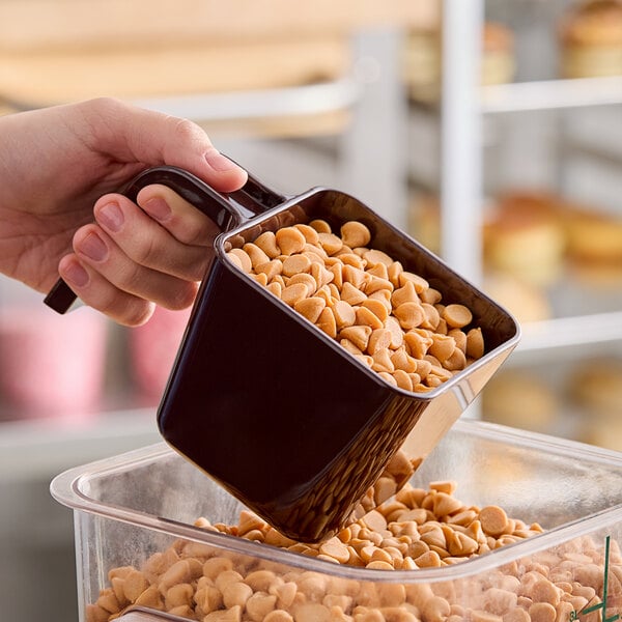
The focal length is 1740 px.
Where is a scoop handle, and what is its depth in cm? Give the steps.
Location: (199, 199)
Edges: (44, 299), (255, 178)
Apparent size = √((255 - 44)² + (299 - 178)²) = 243 px
Actual size ≈ 9.7 cm
Distance from the camera = focal length × actual size / apparent size = 1740 × 9.7 / 243 = 69.5 cm
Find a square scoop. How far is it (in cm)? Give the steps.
Location: (300, 370)
Edges: (171, 167), (378, 499)
Apparent size = √((378 - 171)² + (499 - 167)²) = 391 px
Actual size ≈ 13.9 cm
Distance from the camera = focal length × actual size / apparent size = 1740 × 13.9 / 391 = 61.9 cm
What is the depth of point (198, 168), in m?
0.715
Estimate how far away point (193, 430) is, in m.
0.632
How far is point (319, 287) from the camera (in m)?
0.640
